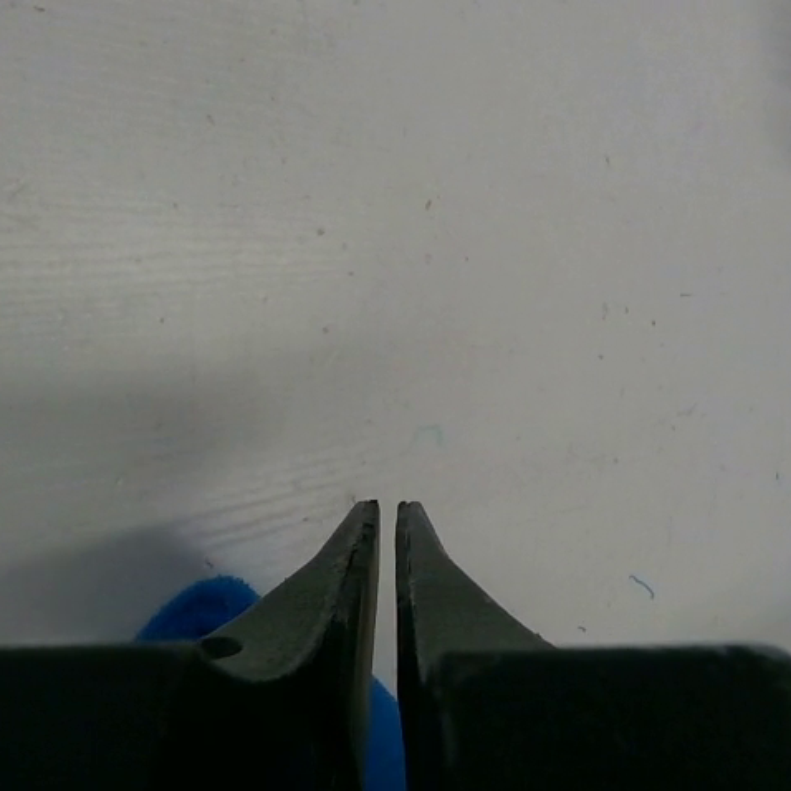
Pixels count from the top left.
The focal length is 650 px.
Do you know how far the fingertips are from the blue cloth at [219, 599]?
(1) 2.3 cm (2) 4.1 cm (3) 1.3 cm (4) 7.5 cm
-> 4
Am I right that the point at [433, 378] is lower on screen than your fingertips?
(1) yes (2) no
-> 2
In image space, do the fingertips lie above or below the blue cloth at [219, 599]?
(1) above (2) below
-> 1
